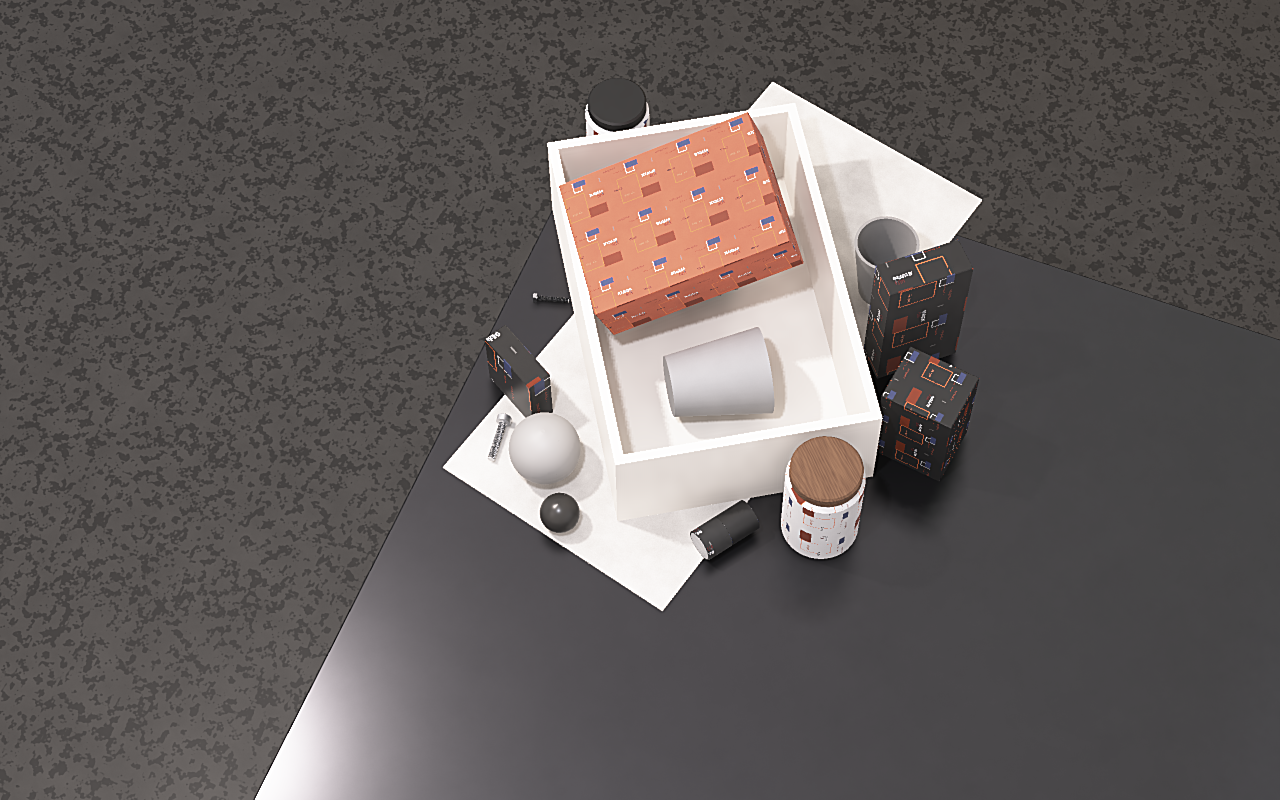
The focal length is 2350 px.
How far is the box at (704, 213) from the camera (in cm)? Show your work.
True size ≈ 21.0 cm
Edge pixels: (580, 261), (778, 186)
Apparent size = √((778 - 580)² + (261 - 186)²) = 212 px
Depth = focal length · true size / apparent size = 2350 · 21.0 / 212 = 232.8 cm
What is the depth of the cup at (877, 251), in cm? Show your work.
True size ≈ 7.5 cm
Edge pixels: (857, 273), (905, 222)
Apparent size = √((905 - 857)² + (273 - 222)²) = 70 px
Depth = focal length · true size / apparent size = 2350 · 7.5 / 70 = 251.8 cm
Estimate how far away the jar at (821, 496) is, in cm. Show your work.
True size ≈ 7.4 cm
Edge pixels: (784, 491), (861, 503)
Apparent size = √((861 - 784)² + (503 - 491)²) = 78 px
Depth = focal length · true size / apparent size = 2350 · 7.4 / 78 = 222.9 cm
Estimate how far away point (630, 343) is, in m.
2.432
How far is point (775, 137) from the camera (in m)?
2.466
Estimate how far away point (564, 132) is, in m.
3.475
